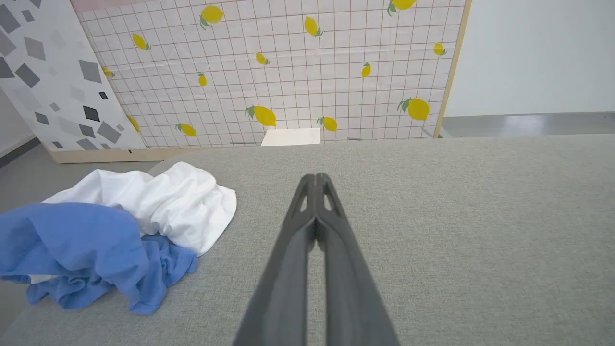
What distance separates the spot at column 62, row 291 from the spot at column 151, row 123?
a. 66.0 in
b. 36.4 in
b. 36.4 in
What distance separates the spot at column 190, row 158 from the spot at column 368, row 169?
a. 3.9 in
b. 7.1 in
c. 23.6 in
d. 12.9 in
d. 12.9 in
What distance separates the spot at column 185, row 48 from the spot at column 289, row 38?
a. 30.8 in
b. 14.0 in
b. 14.0 in
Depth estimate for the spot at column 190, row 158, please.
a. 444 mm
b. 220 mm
a. 444 mm
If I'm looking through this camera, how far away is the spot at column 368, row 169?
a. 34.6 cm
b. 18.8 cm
a. 34.6 cm
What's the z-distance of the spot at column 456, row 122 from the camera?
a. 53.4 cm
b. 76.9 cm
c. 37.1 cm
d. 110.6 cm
d. 110.6 cm
